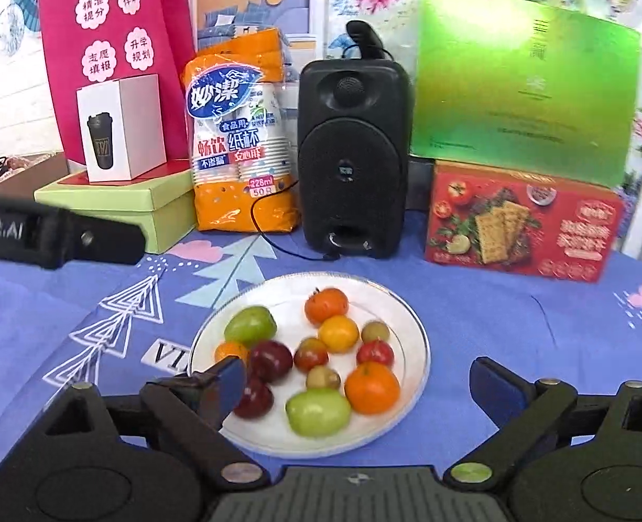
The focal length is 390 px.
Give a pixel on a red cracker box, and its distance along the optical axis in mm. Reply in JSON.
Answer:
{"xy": [522, 226], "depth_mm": 385}

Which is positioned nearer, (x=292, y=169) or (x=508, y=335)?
(x=508, y=335)

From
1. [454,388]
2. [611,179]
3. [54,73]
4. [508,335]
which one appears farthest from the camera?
[54,73]

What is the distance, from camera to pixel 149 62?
0.500m

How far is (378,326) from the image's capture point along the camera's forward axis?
33.0cm

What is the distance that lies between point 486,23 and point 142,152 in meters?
0.481

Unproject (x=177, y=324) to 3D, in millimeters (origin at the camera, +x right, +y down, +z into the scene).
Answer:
(-149, 64, 381)

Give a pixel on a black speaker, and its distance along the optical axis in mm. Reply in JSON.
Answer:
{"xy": [353, 153], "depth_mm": 400}

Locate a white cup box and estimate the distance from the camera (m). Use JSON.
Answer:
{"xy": [120, 130], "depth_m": 0.467}

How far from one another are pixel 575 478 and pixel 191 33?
2.010 ft

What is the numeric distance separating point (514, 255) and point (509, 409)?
0.358 m

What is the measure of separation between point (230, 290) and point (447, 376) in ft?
0.802

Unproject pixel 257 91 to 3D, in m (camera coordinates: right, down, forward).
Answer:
(-0.085, -0.216, 0.465)

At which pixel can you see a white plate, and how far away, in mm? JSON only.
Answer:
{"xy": [411, 336], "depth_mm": 323}

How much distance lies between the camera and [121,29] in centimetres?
47.2

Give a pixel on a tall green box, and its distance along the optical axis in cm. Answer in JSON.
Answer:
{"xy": [526, 85], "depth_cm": 35.7}

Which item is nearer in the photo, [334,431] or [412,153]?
[334,431]

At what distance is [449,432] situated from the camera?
26.1cm

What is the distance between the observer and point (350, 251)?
0.461 m

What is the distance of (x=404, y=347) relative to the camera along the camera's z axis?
323 millimetres

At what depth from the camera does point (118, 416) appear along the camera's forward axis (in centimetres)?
7.7

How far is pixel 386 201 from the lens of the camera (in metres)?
0.414

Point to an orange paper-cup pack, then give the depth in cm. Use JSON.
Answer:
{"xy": [241, 131], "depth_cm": 47.3}
